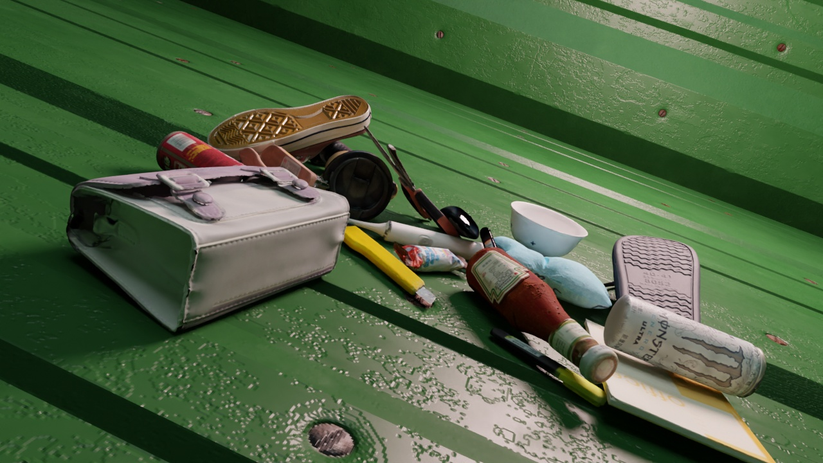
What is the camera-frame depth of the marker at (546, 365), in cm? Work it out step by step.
Edge pixels: (489, 332), (606, 402)
Physical span parallel to the image plane ≈ 12.8 cm
Span in pixels = √((606 - 489)² + (402 - 332)²) = 136 px
Focal length ≈ 590 px
Distance from the camera = focal length · physical span / span in pixels = 590 · 12.8 / 136 = 55.5 cm
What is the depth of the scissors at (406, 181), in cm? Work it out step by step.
Edge pixels: (364, 127), (448, 234)
Physical span parallel to the image plane ≈ 17.8 cm
Span in pixels = √((448 - 364)² + (234 - 127)²) = 136 px
Distance from the camera = focal length · physical span / span in pixels = 590 · 17.8 / 136 = 77.2 cm
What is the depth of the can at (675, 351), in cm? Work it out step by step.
Edge pixels: (607, 317), (762, 378)
Physical span parallel to the image plane ≈ 17.0 cm
Span in pixels = √((762 - 607)² + (378 - 317)²) = 167 px
Distance from the camera = focal length · physical span / span in pixels = 590 · 17.0 / 167 = 60.1 cm
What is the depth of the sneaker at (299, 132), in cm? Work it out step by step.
Edge pixels: (208, 143), (371, 117)
Physical span parallel to the image plane ≈ 24.2 cm
Span in pixels = √((371 - 208)² + (143 - 117)²) = 165 px
Distance from the camera = focal length · physical span / span in pixels = 590 · 24.2 / 165 = 86.5 cm
